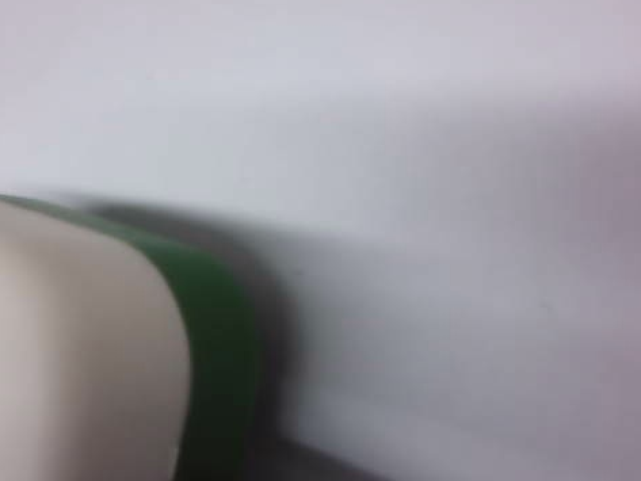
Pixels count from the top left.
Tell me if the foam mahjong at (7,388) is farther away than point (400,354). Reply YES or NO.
NO
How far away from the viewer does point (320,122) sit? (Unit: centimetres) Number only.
12.6
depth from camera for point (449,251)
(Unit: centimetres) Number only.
11.3
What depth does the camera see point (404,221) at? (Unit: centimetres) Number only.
11.7
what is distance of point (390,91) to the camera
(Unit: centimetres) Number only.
11.9
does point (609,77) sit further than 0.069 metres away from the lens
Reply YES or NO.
YES
